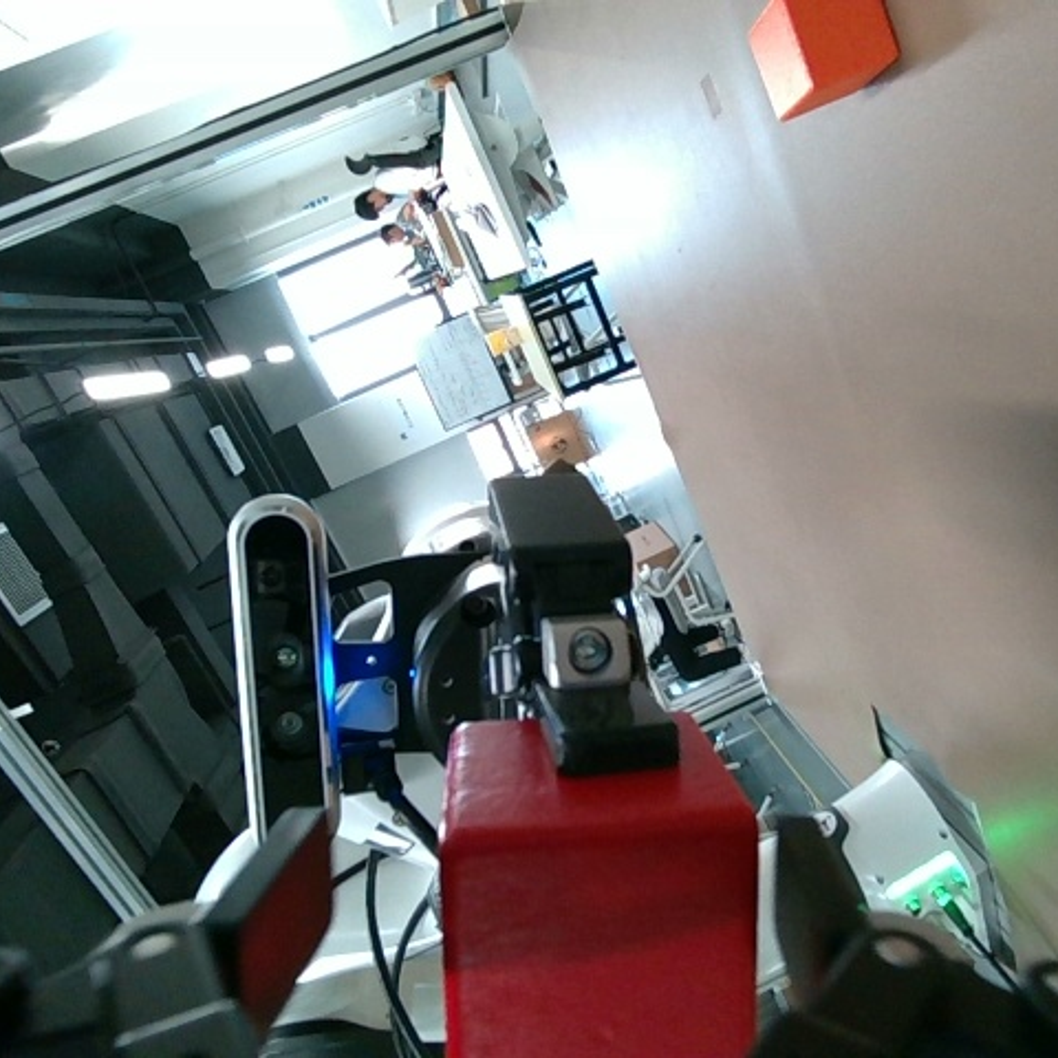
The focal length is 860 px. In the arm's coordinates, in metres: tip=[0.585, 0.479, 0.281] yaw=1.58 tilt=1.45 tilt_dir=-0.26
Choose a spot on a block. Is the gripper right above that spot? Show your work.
Block: at (596, 915)
Spot straight below the gripper: right of the picture
Error right in the picture ≈ 0.010 m (measured parallel to the ground, though from here the point appears left of the landing spot)
Error up in the picture ≈ 0.025 m
Picture right, in the arm's axes = (cos(yaw), sin(yaw)) = (cos(1.58), sin(1.58)) = (-0.009, 1.000)
Picture up, in the arm's axes = (-sin(yaw), cos(yaw)) = (-1.000, -0.009)
Move = error right × picture right + error up × picture up = 0.010 × (-0.009, 1.000) + 0.025 × (-1.000, -0.009) = (-0.025, 0.010) m
New position = tip + move = (0.585, 0.479) + (-0.025, 0.010) = (0.560, 0.489) m
Distance to move = √((-0.025)² + 0.010²) = 0.027 m
Lined up (within 0.02 m)? 0.027 ≥ 0.02, so no
